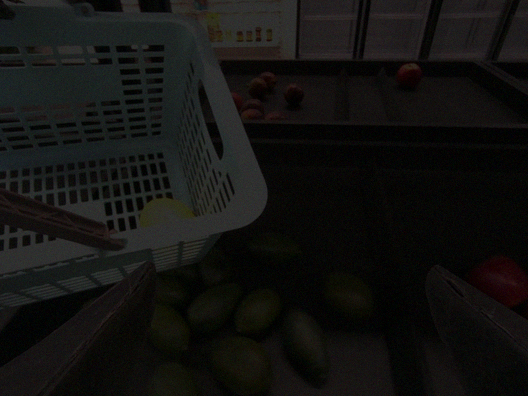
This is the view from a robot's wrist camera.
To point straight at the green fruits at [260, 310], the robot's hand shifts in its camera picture down.
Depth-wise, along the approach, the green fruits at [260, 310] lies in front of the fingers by 25 cm.
